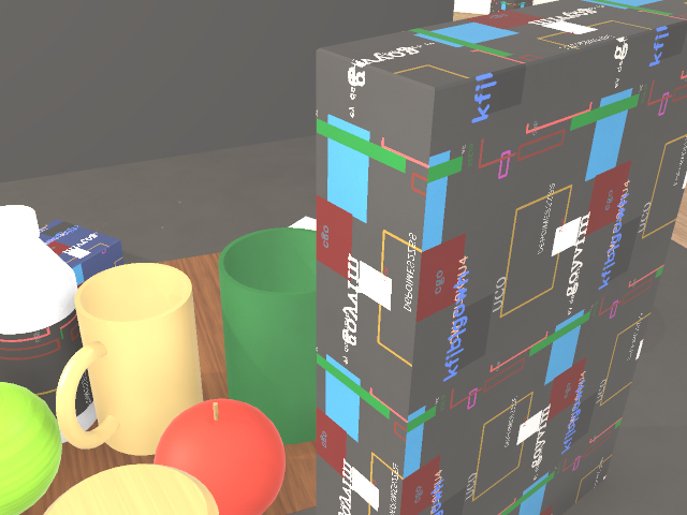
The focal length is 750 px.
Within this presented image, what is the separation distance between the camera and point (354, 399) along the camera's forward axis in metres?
0.30

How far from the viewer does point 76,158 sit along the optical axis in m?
0.86

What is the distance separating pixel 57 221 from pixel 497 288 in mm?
491

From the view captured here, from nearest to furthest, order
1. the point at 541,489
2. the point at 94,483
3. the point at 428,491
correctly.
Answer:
1. the point at 94,483
2. the point at 428,491
3. the point at 541,489

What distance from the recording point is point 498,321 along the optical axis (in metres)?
0.29

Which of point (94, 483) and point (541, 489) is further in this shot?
point (541, 489)

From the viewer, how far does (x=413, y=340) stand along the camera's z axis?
255mm

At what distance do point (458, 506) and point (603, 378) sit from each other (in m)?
0.11

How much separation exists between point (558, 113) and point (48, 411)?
0.32 metres

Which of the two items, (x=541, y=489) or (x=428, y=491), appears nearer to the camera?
(x=428, y=491)

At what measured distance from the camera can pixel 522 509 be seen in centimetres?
38.2

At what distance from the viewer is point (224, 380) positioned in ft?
1.71

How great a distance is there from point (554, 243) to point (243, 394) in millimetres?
239

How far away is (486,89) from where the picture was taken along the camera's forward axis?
8.89 inches

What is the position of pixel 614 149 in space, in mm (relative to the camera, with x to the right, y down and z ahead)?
(106, -42, 293)

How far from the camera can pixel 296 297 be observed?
1.360 feet

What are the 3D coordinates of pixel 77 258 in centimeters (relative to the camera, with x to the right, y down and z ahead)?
(-21.4, 0.0, 60.4)

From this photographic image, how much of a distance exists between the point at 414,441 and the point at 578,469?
0.17 meters

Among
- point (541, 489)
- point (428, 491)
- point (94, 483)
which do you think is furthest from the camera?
point (541, 489)

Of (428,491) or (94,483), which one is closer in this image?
(94,483)

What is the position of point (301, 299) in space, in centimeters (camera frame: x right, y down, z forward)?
(-2.4, 2.4, 41.6)

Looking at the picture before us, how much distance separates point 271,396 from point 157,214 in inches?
13.51

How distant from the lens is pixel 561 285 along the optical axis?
1.019ft
